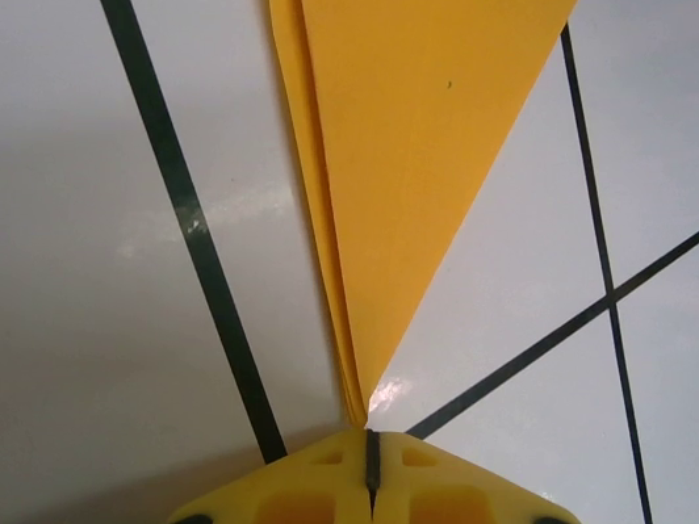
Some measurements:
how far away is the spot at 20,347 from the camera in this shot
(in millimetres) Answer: 67 mm
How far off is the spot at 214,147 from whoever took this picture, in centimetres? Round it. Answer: 8 cm
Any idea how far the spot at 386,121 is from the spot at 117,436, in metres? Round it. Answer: 0.07 m
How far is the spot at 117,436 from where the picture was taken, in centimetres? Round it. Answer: 7 cm
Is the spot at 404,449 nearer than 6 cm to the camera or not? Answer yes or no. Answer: no
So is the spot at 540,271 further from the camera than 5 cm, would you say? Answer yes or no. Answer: yes
